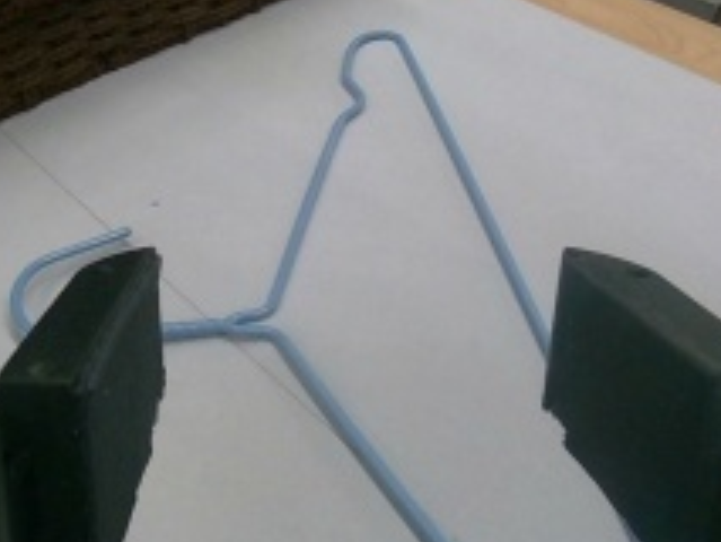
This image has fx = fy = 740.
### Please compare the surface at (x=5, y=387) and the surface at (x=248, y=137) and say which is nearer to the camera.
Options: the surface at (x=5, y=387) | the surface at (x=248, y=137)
the surface at (x=5, y=387)

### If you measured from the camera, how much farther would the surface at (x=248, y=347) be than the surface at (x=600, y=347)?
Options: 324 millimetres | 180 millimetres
180 millimetres

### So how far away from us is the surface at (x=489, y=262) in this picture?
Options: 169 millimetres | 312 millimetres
312 millimetres

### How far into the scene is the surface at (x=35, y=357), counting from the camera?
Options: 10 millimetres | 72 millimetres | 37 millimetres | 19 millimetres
72 millimetres

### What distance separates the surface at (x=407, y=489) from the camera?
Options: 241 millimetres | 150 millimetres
241 millimetres

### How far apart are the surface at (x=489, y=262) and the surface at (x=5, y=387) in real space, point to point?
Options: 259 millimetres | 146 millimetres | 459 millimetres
259 millimetres

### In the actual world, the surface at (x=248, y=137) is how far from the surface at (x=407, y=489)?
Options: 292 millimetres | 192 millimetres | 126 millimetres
192 millimetres

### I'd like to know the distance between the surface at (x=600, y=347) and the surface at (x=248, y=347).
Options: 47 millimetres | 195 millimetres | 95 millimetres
195 millimetres

